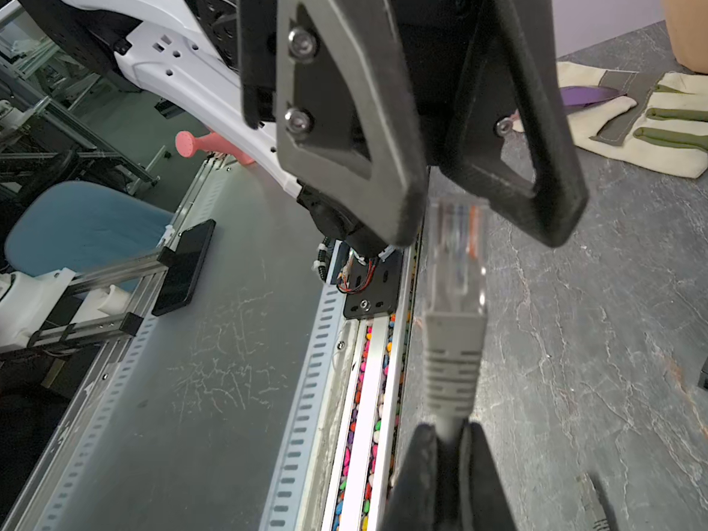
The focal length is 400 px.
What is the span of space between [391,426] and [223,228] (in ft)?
1.680

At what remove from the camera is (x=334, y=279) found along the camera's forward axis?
563 mm

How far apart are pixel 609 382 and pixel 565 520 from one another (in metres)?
0.102

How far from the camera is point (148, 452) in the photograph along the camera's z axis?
606 millimetres

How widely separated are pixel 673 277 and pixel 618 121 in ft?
0.633

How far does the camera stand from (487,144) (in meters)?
0.134

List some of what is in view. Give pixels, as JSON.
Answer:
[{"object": "plug", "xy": [456, 270]}]

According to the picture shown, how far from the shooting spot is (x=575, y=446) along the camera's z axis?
12.12 inches

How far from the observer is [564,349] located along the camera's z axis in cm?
34.5

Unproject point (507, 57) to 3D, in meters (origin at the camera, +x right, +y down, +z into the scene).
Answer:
(0.044, -0.056, 0.105)

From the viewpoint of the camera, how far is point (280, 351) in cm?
55.8

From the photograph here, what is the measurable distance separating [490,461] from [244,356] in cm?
54.1

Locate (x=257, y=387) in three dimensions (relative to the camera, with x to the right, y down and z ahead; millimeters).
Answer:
(-109, 135, 550)

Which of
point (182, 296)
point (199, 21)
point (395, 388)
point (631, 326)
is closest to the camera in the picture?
point (199, 21)

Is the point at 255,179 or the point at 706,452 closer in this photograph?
the point at 706,452

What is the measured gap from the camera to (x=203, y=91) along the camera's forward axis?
1.320 ft

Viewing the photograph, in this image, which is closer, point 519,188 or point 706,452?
point 519,188

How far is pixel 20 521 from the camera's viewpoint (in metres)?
0.681
